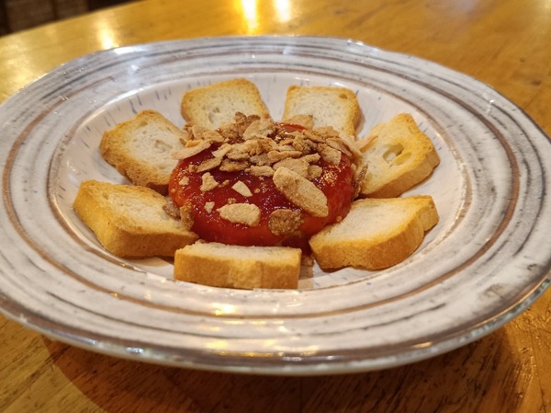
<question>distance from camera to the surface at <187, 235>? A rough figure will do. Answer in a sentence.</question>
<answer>From the viewpoint of this photo, the surface at <187, 235> is 14 inches away.</answer>
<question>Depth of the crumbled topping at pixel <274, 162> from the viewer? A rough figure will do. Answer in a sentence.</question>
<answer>The camera is separated from the crumbled topping at pixel <274, 162> by 14 inches.</answer>
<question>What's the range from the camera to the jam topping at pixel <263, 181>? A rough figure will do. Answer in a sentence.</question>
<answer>In camera coordinates, the jam topping at pixel <263, 181> has a depth of 14 inches.</answer>
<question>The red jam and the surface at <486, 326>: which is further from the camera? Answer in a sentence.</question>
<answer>Out of the red jam and the surface at <486, 326>, the one further from the camera is the red jam.</answer>
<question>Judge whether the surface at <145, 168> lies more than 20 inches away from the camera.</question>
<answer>no</answer>
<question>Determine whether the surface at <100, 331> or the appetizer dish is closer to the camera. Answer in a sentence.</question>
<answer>In the comparison between the surface at <100, 331> and the appetizer dish, the closer to the camera is the surface at <100, 331>.</answer>
